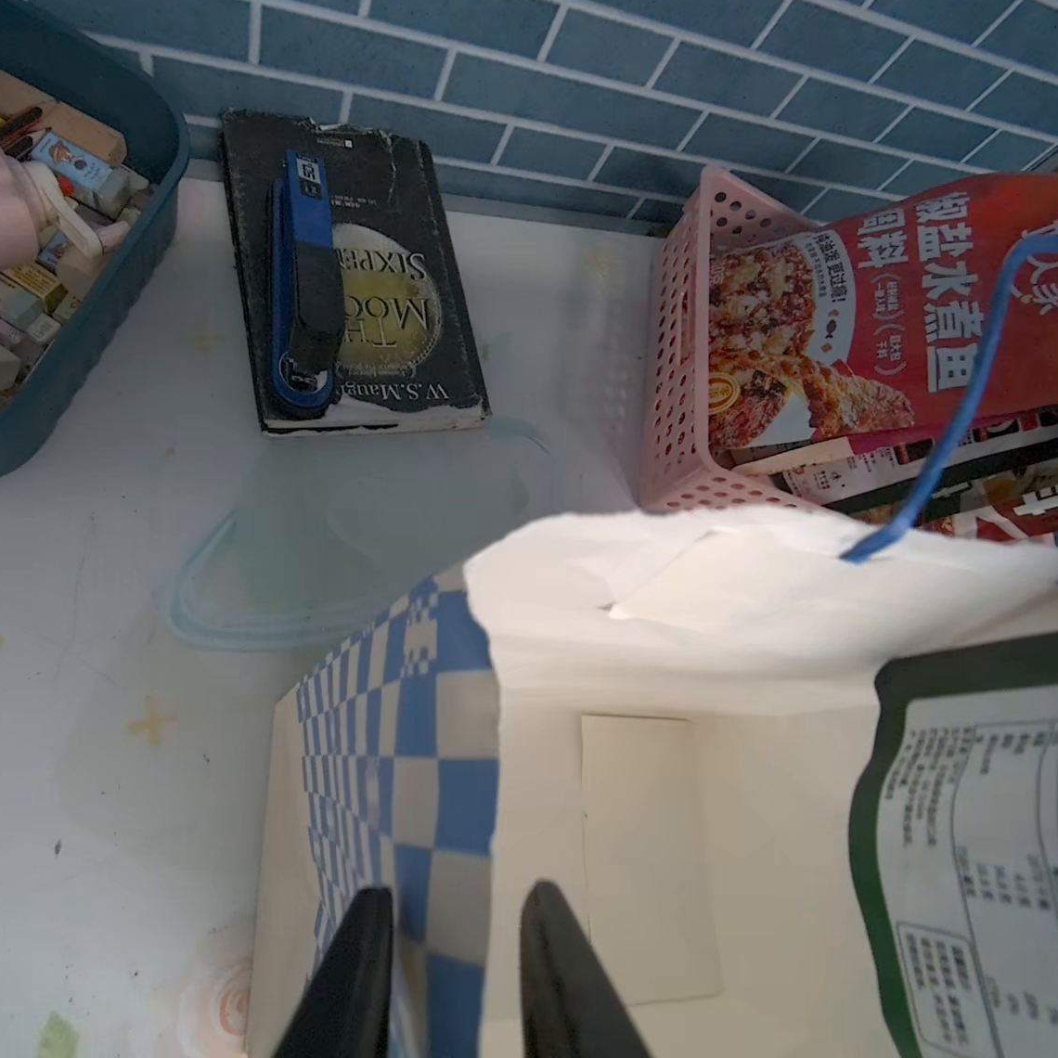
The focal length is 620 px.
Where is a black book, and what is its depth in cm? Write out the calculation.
Position in the image: (406, 382)
Edges: (333, 127), (376, 429)
Span in pixels = sqrt((376 - 333)^2 + (429 - 127)^2) = 305 px
Actual span: about 21.1 cm
Depth = focal length * actual span / span in pixels = 620 * 21.1 / 305 = 42.9 cm
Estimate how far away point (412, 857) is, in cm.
9.6
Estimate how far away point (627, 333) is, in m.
0.51
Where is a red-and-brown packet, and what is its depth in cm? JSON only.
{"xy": [845, 321], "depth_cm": 41.9}
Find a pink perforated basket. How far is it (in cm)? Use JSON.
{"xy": [733, 216], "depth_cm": 50.3}
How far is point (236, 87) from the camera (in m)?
0.40
